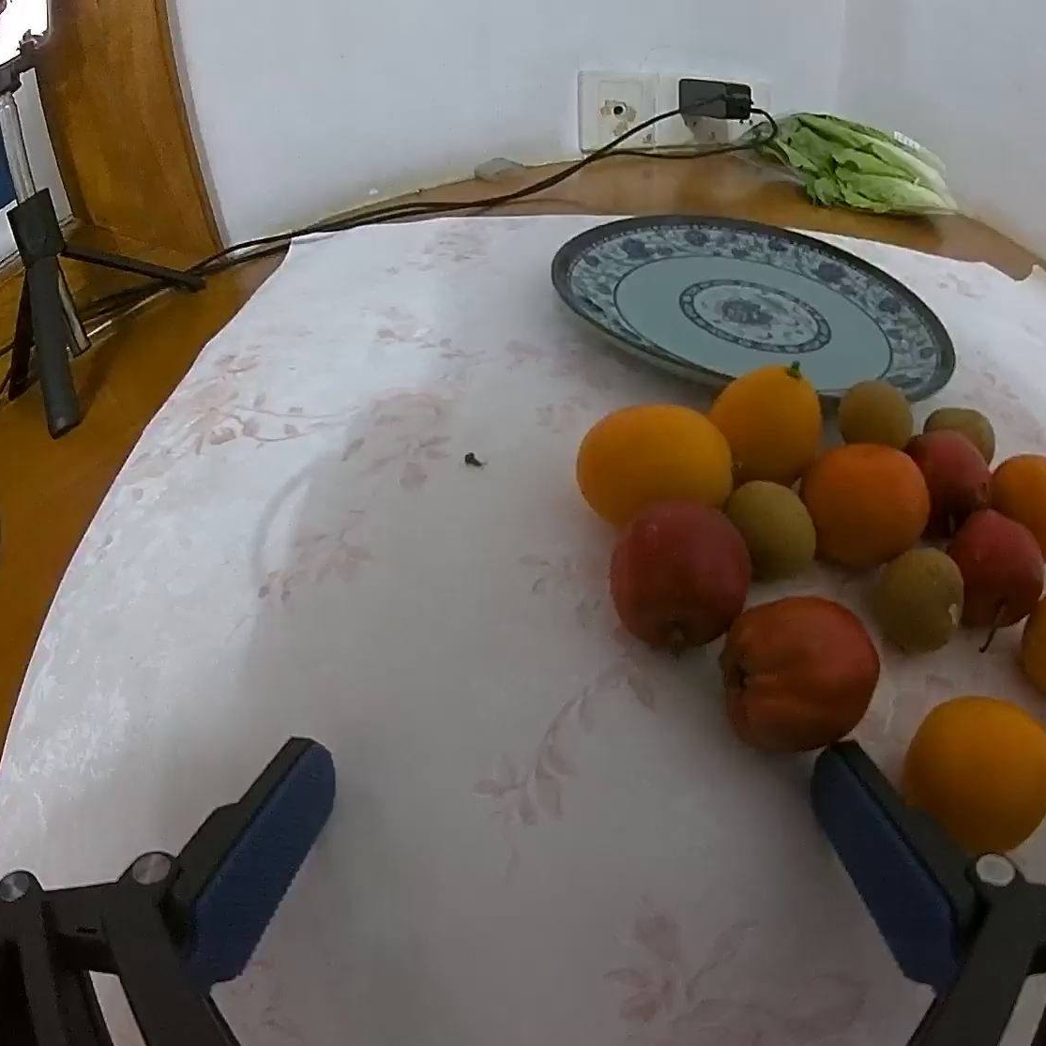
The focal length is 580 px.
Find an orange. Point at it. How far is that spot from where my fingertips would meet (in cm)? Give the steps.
Where the fingertips would meet: at (571, 731), depth ~ 13.1 cm
Orange: at (644, 454), depth ~ 13.0 cm
Ahead = object depth - fingertip depth = 13.0 - 13.1 = -0.1 cm
Right of the fingertips ~ 1.7 cm
Down from the fingertips ~ -6.4 cm
Straight-line distance = sqrt(ahead**2 + right**2 + down**2) = sqrt((-0.1)**2 + 1.7**2 + (-6.4)**2) = 6.6 cm
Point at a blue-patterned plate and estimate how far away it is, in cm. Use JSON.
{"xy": [707, 297], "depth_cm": 22.6}
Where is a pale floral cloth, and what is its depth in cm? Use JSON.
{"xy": [567, 924], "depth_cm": 9.4}
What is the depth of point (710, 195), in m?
0.364
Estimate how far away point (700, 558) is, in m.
0.114
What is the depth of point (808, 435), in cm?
13.7
